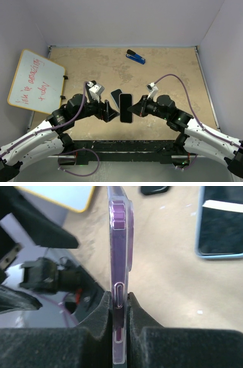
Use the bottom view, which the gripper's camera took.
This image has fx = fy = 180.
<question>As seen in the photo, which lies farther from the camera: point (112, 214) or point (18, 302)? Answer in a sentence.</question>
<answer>I'd go with point (18, 302).</answer>
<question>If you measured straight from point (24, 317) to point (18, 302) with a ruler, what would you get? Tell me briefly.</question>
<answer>Approximately 76.4 cm.</answer>
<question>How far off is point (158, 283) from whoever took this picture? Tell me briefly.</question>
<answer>Estimated at 33.6 cm.</answer>
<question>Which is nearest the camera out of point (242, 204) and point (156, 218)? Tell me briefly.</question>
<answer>Looks like point (242, 204).</answer>
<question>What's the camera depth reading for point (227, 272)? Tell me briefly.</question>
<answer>25.5 cm, roughly.</answer>
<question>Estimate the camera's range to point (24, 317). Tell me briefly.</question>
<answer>About 81.5 cm from the camera.</answer>
